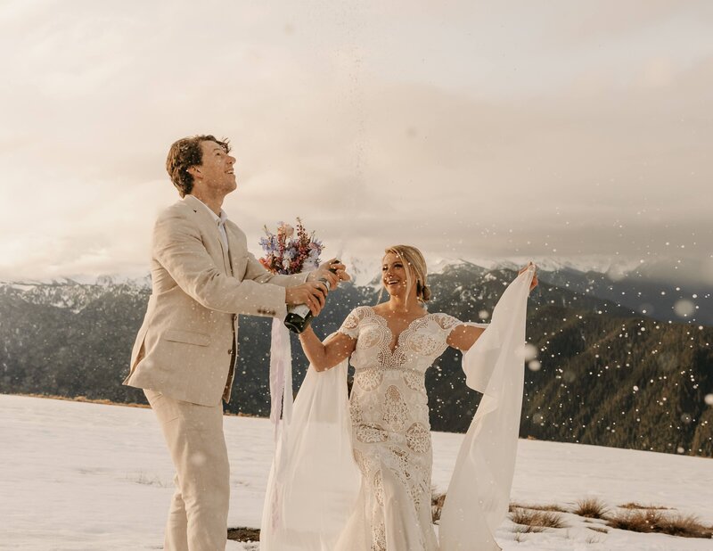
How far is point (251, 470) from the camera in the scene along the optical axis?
11750 mm

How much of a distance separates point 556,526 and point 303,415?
12.3ft

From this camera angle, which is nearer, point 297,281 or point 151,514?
point 297,281

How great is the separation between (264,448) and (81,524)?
28.8 ft

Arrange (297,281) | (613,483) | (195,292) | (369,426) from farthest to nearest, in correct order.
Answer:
(613,483), (369,426), (297,281), (195,292)

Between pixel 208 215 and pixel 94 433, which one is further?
pixel 94 433

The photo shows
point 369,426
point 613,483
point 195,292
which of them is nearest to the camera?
point 195,292

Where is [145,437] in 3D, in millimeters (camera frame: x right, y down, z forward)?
(-4205, 3227, 15477)

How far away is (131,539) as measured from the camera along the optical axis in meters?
6.42

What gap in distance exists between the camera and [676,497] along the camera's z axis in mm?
12172

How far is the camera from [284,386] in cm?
578

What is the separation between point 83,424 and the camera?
16797 millimetres

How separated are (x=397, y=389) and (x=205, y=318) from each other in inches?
86.1

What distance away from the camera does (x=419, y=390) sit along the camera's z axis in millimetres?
6113

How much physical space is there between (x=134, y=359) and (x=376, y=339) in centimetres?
229

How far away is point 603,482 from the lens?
13.4 metres

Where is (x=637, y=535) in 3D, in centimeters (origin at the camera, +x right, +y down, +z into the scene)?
(302, 279, 834)

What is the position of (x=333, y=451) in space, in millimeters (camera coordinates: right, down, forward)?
(-178, 1380, 6082)

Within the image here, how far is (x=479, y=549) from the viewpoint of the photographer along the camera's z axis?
18.7 ft

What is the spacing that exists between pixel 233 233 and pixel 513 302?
2445 millimetres

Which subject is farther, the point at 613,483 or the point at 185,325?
the point at 613,483

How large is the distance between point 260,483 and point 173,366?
6744mm

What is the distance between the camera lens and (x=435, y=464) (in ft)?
46.3
